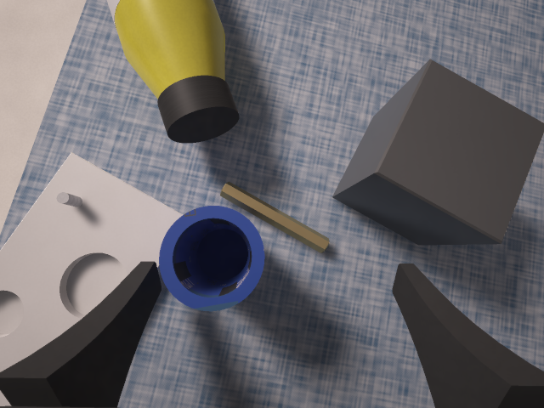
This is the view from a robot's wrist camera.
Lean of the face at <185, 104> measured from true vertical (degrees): 75
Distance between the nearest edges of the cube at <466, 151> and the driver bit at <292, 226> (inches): 0.7
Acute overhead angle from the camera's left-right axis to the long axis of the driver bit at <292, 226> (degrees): 29
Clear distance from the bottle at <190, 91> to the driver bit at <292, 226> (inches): 0.8
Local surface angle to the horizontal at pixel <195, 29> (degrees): 33
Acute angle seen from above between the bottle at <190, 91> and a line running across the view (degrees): 70
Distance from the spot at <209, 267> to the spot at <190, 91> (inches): 2.8
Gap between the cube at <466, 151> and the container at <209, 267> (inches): 1.7
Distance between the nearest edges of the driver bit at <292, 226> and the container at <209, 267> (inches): 0.3
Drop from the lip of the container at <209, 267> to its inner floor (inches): 1.6
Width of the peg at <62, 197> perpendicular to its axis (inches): 0.2
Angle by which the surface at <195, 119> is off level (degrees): 90
